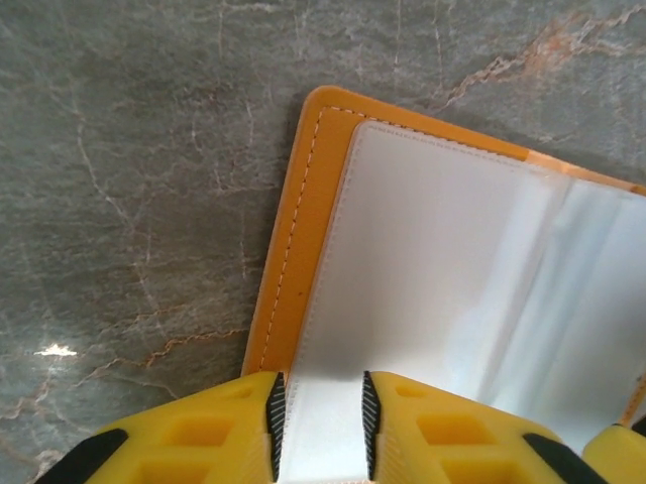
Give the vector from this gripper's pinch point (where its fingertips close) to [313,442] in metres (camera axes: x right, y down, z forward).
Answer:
(-0.002, 0.016, 0.007)

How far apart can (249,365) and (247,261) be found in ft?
0.080

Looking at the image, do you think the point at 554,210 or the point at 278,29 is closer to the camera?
the point at 278,29

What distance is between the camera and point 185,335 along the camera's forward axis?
8.9 centimetres

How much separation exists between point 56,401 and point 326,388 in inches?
2.34

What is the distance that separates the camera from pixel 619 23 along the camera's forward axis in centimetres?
10.2

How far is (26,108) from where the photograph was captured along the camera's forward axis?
67 millimetres

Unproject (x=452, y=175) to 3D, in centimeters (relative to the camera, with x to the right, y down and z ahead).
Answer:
(3.1, -1.6, 9.2)

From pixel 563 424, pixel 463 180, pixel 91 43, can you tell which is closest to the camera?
pixel 91 43

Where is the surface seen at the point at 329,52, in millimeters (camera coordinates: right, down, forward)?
(2, -39, 81)

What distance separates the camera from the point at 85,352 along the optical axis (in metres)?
0.083

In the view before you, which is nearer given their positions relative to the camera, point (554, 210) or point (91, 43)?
point (91, 43)

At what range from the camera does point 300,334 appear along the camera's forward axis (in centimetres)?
9.2

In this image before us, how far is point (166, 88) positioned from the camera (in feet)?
0.239

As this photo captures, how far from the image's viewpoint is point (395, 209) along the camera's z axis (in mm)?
89

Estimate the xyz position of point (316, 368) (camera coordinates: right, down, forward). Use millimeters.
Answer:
(0, 30, 95)

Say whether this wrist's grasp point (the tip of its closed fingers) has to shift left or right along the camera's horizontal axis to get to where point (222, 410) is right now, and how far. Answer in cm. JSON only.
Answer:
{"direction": "left", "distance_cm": 1.8}

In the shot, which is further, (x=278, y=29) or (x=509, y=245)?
(x=509, y=245)

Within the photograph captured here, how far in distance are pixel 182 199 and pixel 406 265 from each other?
0.172 ft

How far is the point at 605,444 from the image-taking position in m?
0.114

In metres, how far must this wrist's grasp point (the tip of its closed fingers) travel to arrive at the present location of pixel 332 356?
0.008

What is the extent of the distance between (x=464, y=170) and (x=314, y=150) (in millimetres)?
37

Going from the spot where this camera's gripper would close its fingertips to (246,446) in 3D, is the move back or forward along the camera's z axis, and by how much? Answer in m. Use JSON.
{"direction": "back", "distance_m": 0.034}

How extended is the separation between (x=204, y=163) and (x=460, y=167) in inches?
2.26

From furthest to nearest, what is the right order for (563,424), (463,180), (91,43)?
(563,424) → (463,180) → (91,43)

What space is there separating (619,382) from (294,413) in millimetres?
123

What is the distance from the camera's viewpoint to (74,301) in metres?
0.079
